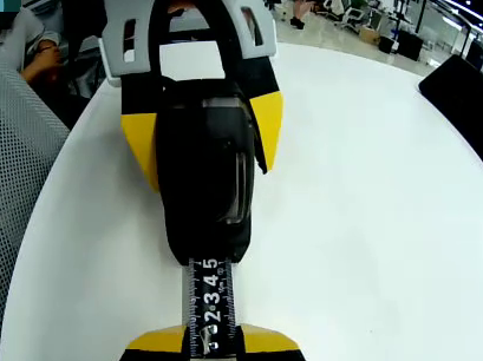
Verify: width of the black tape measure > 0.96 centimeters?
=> Yes.
